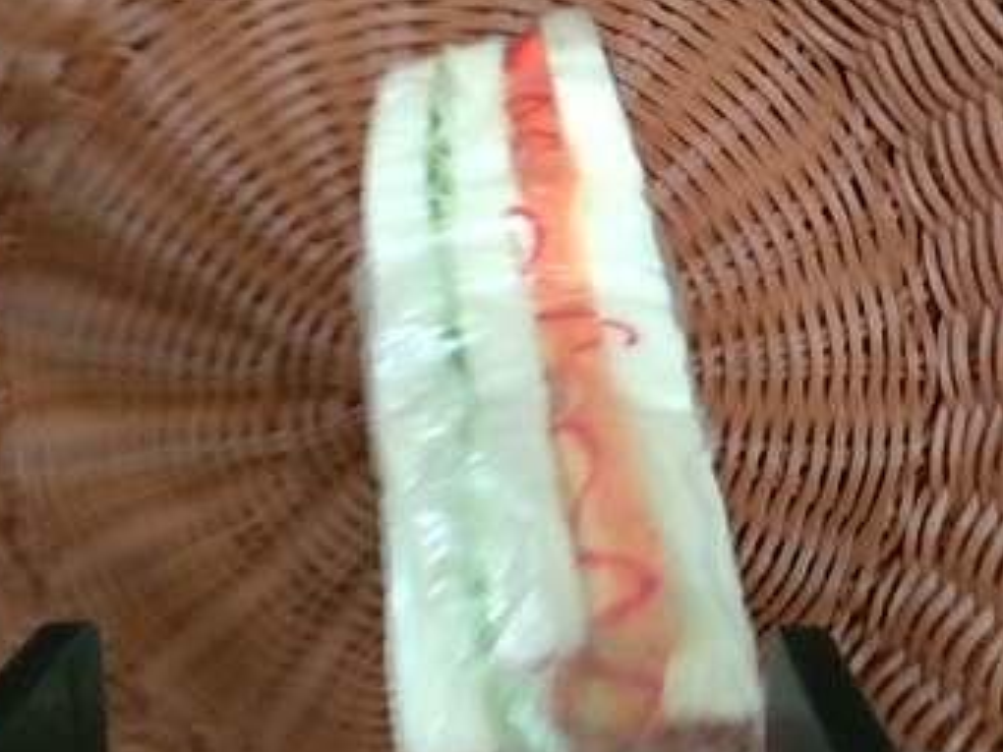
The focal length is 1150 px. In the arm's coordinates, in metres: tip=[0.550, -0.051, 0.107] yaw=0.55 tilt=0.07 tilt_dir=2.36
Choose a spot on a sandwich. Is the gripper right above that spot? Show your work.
Sandwich: pixel (529, 473)
Spot straight below the gripper: (445, 644)
Offset right in the image ≈ 0.012 m
Offset up in the image ≈ 0.024 m
Image right, in the arm's axes = (cos(yaw), sin(yaw)) = (cos(0.55), sin(0.55)) = (0.853, 0.523)
Image up, in the arm's axes = (-sin(yaw), cos(yaw)) = (-0.523, 0.853)
Move = offset right × image right + offset up × image up = 0.012 × (0.853, 0.523) + 0.024 × (-0.523, 0.853) = (-0.002, 0.027) m
Target = tip + move = (0.550, -0.051) + (-0.002, 0.027) = (0.548, -0.024) m
Distance to move = √((-0.002)² + 0.027²) = 0.027 m
Lined up (within 0.02 m)? 0.027 ≥ 0.02, so no
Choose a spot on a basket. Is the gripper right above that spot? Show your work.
Basket: pixel (25, 145)
Spot straight below the gripper: (445, 644)
Offset right in the image ≈ -0.100 m
Offset up in the image ≈ 0.073 m
Image right, in the arm's axes = (cos(yaw), sin(yaw)) = (cos(0.55), sin(0.55)) = (0.853, 0.523)
Image up, in the arm's axes = (-sin(yaw), cos(yaw)) = (-0.523, 0.853)
Move = offset right × image right + offset up × image up = -0.100 × (0.853, 0.523) + 0.073 × (-0.523, 0.853) = (-0.123, 0.010) m
Target = tip + move = (0.550, -0.051) + (-0.123, 0.010) = (0.427, -0.041) m
Distance to move = √((-0.123)² + 0.010²) = 0.123 m
Lined up (within 0.02 m)? 0.123 ≥ 0.02, so no
